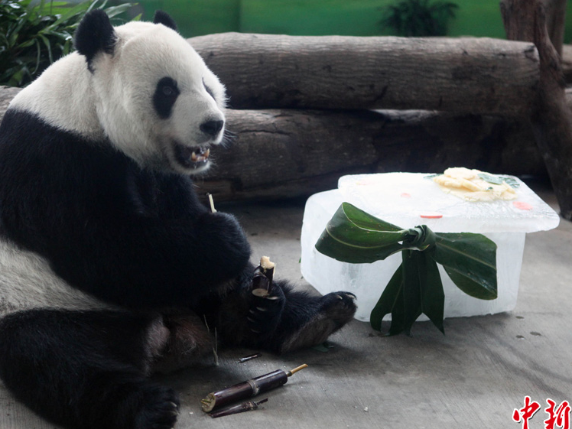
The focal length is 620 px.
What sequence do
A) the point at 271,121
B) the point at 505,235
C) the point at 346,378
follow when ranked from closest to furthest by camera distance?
the point at 346,378 → the point at 505,235 → the point at 271,121

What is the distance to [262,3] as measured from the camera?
817 cm

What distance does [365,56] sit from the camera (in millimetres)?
4610

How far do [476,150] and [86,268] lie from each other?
3.96 meters

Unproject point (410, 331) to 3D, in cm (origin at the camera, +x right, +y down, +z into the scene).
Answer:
(58, 54, 291)

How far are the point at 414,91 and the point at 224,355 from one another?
9.31 feet

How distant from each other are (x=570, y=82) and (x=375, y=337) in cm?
587

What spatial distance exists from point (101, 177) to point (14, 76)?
10.5ft

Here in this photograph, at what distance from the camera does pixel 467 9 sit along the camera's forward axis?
9092 mm

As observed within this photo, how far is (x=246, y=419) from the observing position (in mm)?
2170

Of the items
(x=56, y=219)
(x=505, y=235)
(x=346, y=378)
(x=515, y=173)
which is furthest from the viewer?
(x=515, y=173)

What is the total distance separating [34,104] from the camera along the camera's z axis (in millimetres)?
2146

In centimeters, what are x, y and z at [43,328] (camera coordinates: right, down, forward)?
(-82, 38, 206)

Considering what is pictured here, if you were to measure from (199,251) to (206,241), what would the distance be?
48 millimetres

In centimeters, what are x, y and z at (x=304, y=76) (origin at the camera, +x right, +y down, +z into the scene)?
(14, -100, 455)

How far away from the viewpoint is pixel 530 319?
3.12 meters

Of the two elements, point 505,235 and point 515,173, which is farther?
point 515,173

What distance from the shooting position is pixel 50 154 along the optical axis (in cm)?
205

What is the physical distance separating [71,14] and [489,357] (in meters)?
4.22

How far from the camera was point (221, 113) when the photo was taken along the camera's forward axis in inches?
86.1

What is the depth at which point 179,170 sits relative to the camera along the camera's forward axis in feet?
7.58

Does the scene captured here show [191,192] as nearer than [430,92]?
Yes

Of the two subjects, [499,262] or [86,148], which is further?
[499,262]
